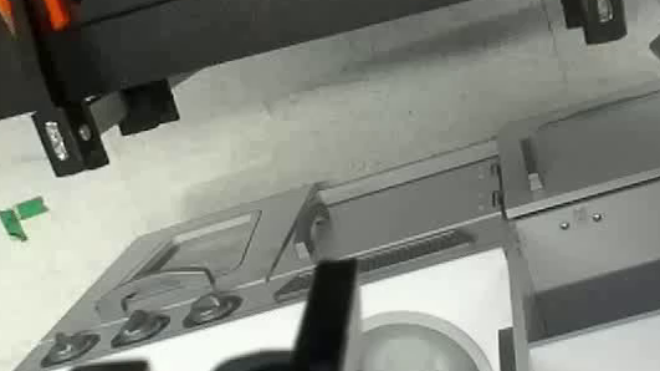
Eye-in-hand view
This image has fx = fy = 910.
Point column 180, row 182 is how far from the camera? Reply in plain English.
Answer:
In camera coordinates, point column 180, row 182 has a depth of 129 centimetres.
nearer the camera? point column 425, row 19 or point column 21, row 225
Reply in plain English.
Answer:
Of point column 425, row 19 and point column 21, row 225, the camera is closer to point column 425, row 19.
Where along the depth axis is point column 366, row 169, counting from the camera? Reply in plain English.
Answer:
Measured from the camera, point column 366, row 169 is 123 centimetres away.
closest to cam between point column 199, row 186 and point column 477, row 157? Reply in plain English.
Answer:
Between point column 199, row 186 and point column 477, row 157, the one that comes first in depth is point column 477, row 157.
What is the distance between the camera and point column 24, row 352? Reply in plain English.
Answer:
Point column 24, row 352 has a depth from the camera of 141 centimetres.
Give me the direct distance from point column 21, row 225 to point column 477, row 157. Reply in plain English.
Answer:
Between point column 21, row 225 and point column 477, row 157, the distance is 66 centimetres.
